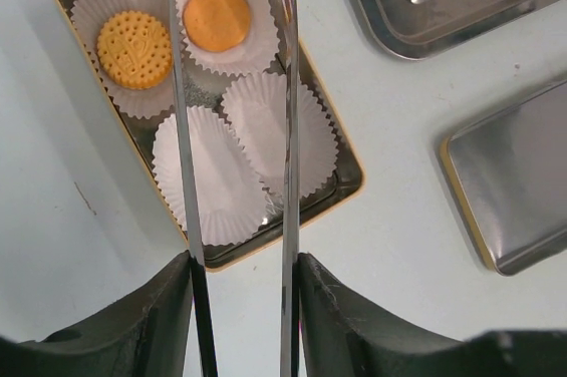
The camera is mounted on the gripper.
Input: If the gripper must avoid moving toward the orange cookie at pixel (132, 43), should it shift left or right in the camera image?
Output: right
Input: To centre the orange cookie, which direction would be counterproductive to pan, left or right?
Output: right
